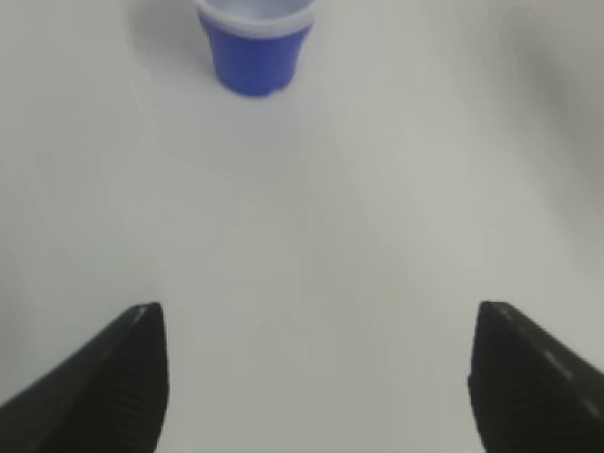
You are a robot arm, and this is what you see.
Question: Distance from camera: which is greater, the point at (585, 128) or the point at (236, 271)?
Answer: point at (585, 128)

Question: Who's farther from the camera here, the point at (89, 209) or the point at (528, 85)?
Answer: point at (528, 85)

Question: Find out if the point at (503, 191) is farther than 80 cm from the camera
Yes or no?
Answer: no

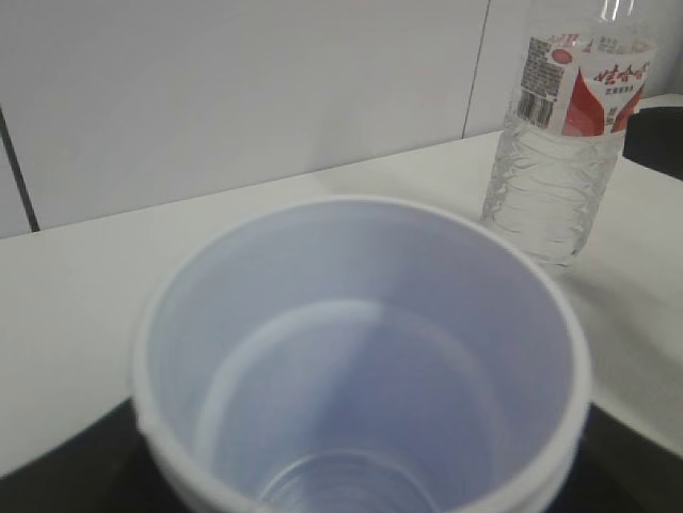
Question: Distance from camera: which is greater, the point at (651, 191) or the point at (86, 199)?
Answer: point at (651, 191)

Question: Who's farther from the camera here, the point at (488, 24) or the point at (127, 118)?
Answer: point at (488, 24)

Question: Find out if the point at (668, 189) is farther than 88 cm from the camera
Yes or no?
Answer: no

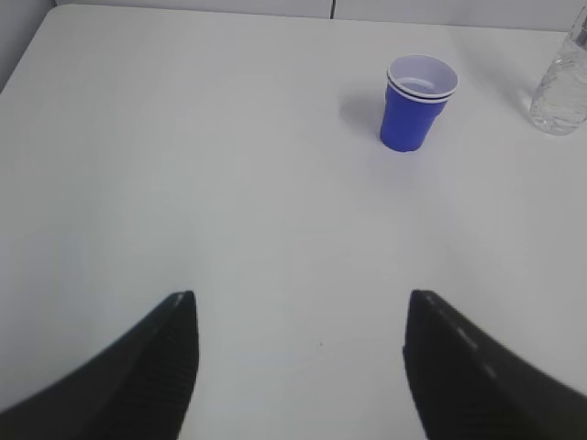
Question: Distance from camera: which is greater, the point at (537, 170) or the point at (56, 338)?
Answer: point at (537, 170)

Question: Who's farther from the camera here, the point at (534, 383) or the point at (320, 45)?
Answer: point at (320, 45)

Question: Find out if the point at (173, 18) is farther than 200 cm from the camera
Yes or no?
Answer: no

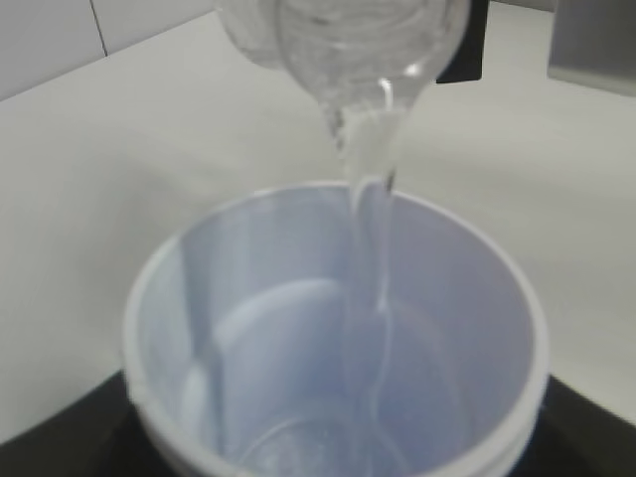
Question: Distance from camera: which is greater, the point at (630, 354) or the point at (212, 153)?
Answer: point at (212, 153)

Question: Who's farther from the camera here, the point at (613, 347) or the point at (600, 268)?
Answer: point at (600, 268)

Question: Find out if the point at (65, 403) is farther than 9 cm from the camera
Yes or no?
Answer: yes

